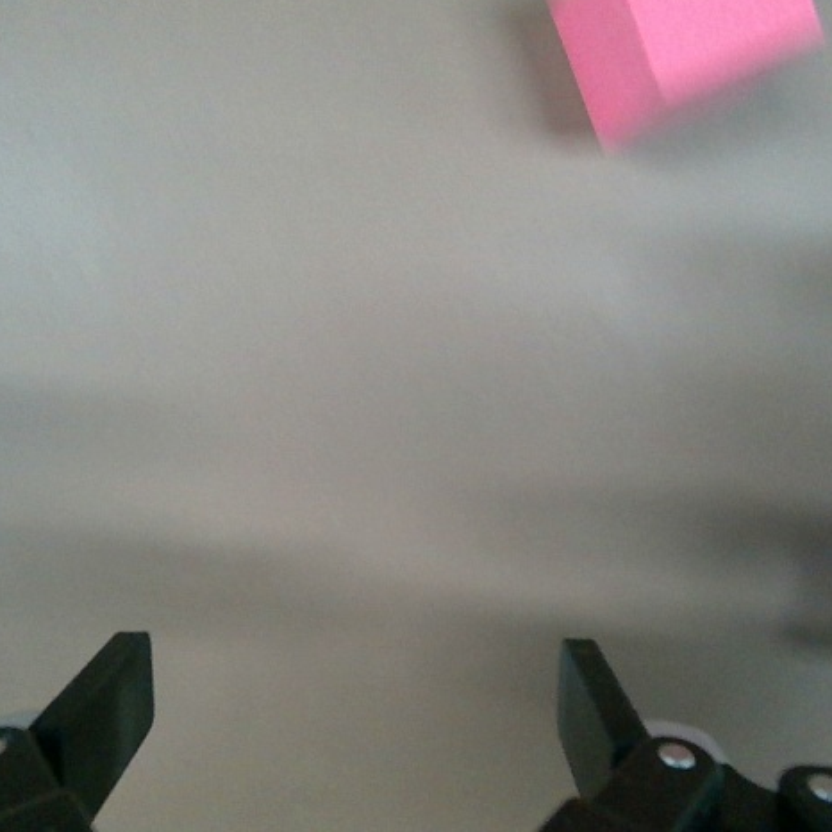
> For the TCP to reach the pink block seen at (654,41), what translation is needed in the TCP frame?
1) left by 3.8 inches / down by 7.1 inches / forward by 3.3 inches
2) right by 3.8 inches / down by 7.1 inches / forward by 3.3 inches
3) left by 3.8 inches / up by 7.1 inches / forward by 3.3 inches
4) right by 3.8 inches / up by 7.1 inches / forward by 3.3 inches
4
